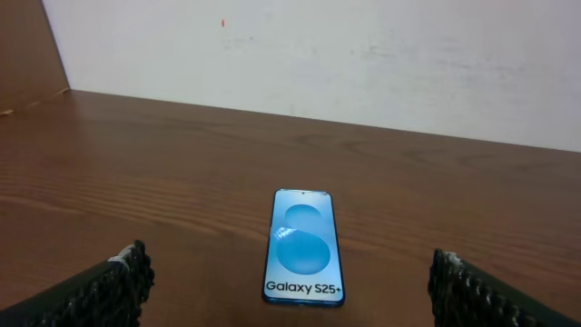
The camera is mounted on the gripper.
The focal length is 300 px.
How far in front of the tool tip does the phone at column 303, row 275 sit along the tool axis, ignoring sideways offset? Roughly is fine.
134 mm.

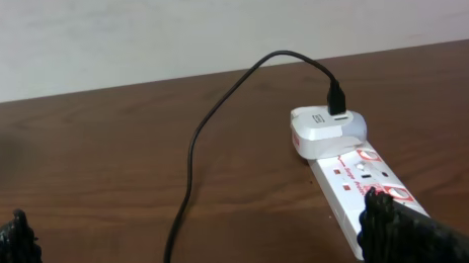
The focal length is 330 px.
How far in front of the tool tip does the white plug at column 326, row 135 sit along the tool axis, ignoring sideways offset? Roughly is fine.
214 mm.

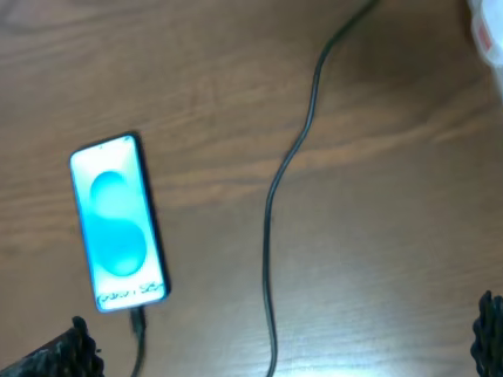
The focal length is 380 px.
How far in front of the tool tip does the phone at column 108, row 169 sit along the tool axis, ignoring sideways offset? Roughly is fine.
270 mm.

